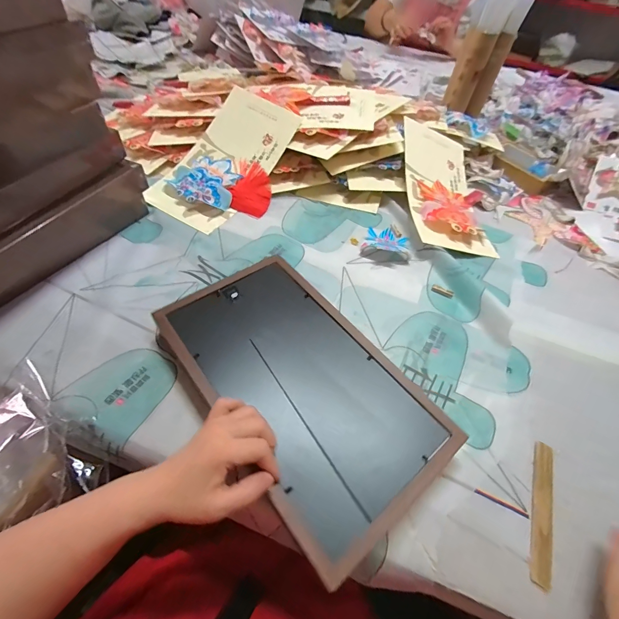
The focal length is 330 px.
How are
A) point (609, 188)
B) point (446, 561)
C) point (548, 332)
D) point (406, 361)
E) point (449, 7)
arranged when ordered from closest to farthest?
point (446, 561), point (406, 361), point (548, 332), point (609, 188), point (449, 7)

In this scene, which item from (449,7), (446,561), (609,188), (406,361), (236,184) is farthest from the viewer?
(449,7)

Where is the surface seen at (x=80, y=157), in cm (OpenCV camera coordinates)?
(-35.9, -23.9, 51.5)

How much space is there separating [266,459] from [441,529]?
0.201 meters

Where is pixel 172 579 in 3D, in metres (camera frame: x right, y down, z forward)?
(-0.172, 0.337, 0.410)

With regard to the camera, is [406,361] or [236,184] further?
[236,184]

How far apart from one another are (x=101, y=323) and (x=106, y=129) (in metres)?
0.309

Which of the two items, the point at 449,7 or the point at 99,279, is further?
the point at 449,7

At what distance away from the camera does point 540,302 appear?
1.830 ft

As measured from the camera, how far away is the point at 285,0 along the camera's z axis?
1.415m

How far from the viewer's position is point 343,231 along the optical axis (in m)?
0.627

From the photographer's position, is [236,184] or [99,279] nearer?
[99,279]

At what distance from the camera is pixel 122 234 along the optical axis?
0.565m

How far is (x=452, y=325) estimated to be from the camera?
50.4 cm

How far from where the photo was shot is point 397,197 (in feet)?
2.249

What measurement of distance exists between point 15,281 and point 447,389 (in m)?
0.607

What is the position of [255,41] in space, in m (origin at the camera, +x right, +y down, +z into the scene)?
(-0.157, -0.783, 0.958)

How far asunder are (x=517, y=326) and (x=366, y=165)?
16.84 inches

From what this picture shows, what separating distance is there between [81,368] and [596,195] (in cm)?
110.0

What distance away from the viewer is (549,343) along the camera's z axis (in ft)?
1.662

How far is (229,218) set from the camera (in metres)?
0.624

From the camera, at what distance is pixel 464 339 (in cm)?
48.9

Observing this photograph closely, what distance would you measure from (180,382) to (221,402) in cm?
10.5
